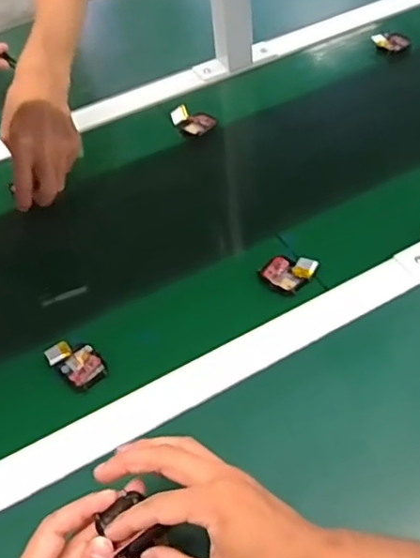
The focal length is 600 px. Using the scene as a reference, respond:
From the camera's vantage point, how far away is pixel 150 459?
39.3cm

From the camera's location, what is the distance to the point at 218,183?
986 millimetres

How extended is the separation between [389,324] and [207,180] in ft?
1.651

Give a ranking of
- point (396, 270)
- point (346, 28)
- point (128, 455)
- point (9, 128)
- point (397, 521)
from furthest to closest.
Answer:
point (346, 28) → point (9, 128) → point (396, 270) → point (397, 521) → point (128, 455)

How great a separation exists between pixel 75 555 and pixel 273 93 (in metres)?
0.720

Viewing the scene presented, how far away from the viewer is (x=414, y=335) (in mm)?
528

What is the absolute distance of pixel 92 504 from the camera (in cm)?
38.4

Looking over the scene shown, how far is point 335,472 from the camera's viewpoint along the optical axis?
476 millimetres

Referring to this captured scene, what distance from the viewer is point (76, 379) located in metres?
0.535

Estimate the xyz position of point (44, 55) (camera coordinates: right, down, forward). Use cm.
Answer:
(-18.1, -24.4, 68.2)

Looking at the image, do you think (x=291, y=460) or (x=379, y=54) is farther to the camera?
(x=379, y=54)

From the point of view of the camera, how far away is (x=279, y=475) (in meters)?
0.480

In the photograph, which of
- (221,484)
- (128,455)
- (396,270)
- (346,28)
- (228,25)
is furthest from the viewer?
(346,28)

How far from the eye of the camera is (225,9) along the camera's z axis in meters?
0.787

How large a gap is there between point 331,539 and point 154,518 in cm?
11.1

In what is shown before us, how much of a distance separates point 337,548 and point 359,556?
0.56 inches

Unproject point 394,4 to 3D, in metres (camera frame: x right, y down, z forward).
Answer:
(0.262, -0.389, 0.858)

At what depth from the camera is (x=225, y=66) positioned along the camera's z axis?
840 mm

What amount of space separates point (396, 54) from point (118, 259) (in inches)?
18.89

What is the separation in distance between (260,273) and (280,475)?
0.205 metres

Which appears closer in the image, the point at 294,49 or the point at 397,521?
the point at 397,521

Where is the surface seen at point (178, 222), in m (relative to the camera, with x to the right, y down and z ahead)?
(-0.048, -0.086, 0.933)
